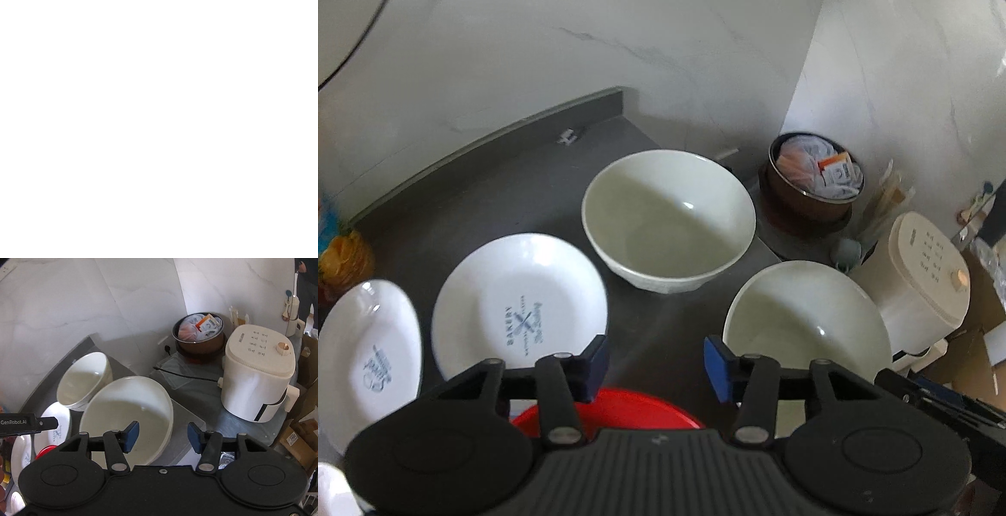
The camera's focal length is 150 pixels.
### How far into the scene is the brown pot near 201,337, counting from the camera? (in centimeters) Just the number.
54.4

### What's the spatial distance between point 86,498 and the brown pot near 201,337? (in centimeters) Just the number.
58.9

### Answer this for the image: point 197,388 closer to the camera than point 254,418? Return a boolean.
false

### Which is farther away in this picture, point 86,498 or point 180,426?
point 180,426

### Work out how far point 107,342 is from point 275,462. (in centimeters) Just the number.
62.2

